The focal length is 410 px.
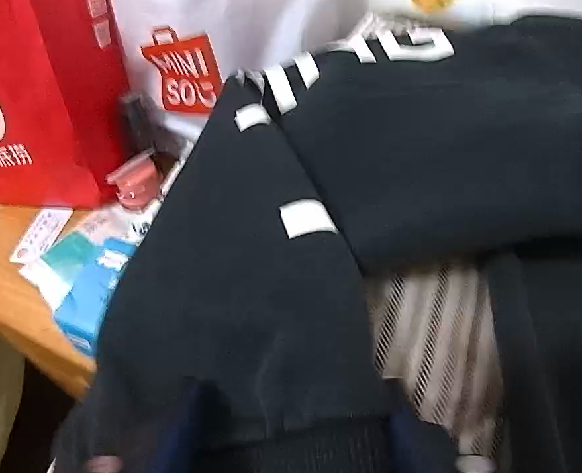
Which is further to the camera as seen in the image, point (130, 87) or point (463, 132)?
point (130, 87)

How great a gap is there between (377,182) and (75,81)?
33.0 centimetres

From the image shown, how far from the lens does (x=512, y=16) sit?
294 millimetres

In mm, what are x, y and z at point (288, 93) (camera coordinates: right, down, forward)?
(-2, -92, 250)

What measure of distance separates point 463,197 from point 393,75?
0.126 metres

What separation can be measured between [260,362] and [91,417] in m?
0.058

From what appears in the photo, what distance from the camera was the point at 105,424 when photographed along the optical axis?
103 mm

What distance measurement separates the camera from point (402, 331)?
13.1 centimetres

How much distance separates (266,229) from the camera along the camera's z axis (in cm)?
13.9

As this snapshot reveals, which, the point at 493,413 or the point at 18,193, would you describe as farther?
the point at 18,193

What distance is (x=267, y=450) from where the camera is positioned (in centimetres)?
9.7

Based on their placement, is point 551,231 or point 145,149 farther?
point 145,149

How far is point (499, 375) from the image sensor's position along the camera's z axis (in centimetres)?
11.8

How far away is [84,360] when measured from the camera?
30.2 cm

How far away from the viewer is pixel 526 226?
5.19 inches

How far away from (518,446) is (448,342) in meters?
0.043

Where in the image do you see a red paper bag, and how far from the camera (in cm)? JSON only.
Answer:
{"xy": [30, 102], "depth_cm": 32.5}

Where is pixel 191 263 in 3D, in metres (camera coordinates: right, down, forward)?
(-0.034, 0.009, 0.137)
